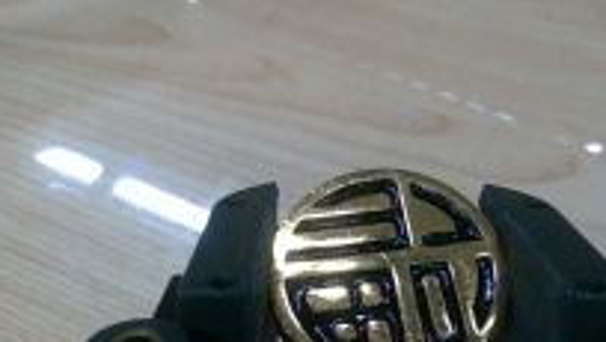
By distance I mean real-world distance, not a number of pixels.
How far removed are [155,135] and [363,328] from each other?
0.351ft

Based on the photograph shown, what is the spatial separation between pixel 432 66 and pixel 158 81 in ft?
0.25

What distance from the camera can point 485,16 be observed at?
7.48 inches

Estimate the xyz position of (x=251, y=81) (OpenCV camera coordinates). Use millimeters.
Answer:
(-14, -24, 179)

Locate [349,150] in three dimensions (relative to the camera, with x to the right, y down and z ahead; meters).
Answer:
(0.012, -0.005, 0.165)

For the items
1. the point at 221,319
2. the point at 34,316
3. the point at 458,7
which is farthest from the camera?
the point at 458,7

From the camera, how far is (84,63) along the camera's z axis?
186mm

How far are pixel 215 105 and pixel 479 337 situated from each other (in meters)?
0.11

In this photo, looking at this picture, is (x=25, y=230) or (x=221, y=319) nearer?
(x=221, y=319)

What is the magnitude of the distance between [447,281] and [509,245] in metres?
0.01

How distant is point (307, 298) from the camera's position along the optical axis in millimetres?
82

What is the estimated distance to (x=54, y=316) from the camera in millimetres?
142

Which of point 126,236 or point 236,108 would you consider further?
point 236,108

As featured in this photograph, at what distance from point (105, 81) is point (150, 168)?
34mm

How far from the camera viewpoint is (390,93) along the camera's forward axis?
175 mm

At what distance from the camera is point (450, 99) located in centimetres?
17.3

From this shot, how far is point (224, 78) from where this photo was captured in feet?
0.59

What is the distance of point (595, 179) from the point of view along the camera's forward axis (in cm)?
15.7

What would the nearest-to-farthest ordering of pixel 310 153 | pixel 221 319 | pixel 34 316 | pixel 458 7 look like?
pixel 221 319, pixel 34 316, pixel 310 153, pixel 458 7

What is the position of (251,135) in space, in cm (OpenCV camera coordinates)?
(-1.3, -0.9, 16.9)

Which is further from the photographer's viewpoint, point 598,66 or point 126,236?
point 598,66

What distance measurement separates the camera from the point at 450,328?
78 millimetres

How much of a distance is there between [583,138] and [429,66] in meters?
0.04
